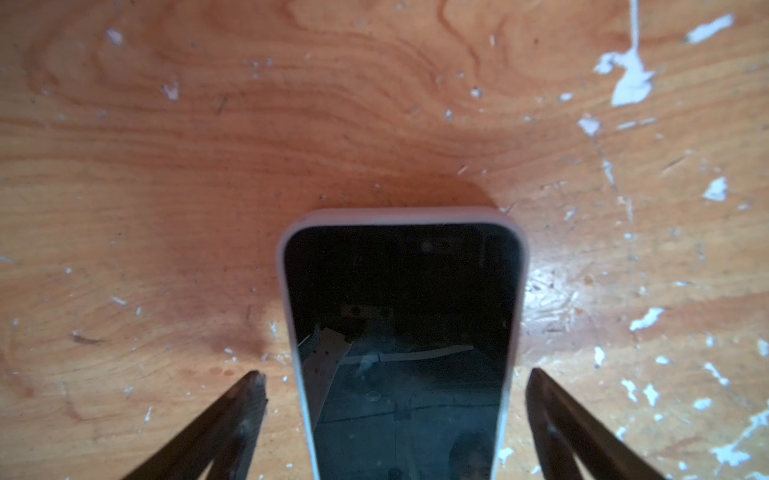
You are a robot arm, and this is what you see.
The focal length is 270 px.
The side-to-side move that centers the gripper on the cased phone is 0.5 cm to the right.
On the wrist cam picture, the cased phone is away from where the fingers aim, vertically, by 1.7 cm up.
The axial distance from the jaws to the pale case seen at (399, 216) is 0.8 cm.
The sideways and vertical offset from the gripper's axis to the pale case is 0.3 cm to the right and 5.7 cm up.
